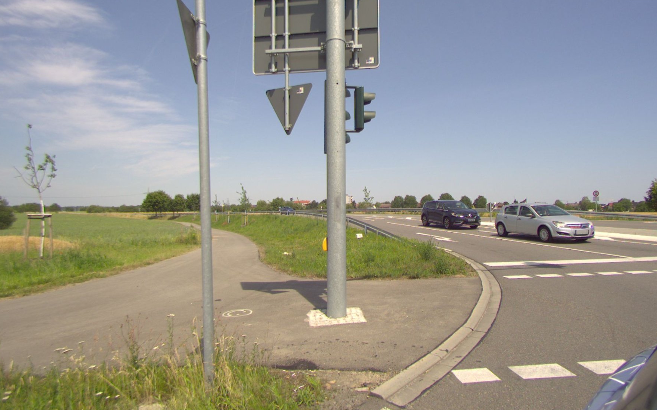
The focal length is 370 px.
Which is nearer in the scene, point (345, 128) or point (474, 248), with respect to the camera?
point (345, 128)

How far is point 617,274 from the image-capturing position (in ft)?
24.7

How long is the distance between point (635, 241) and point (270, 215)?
4088 cm

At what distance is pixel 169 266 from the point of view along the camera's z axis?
11.3 meters

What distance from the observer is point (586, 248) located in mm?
11630

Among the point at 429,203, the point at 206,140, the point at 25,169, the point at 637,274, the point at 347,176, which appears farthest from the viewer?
the point at 429,203

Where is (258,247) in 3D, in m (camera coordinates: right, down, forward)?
(-3.52, 2.07, 18.52)

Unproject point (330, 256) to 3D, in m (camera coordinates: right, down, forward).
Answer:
(0.06, 1.65, 12.18)

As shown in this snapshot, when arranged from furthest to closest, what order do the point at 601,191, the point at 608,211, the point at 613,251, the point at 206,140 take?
the point at 601,191 → the point at 608,211 → the point at 613,251 → the point at 206,140

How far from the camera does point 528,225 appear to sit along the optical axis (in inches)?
584

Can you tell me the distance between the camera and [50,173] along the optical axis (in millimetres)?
14323

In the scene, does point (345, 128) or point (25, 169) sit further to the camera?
point (25, 169)

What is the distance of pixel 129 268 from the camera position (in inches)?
442

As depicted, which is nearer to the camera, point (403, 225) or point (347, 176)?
point (347, 176)

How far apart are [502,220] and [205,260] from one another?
41.9 feet

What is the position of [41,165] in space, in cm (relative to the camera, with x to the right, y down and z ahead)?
(-1067, -143, 1355)

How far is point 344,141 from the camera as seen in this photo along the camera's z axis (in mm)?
5607

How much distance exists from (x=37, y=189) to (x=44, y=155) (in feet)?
4.21

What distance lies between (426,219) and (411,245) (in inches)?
491

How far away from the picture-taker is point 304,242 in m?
20.7

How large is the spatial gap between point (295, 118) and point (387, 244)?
857 centimetres

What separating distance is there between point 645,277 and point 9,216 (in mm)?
81760

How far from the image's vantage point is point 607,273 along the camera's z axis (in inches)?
301
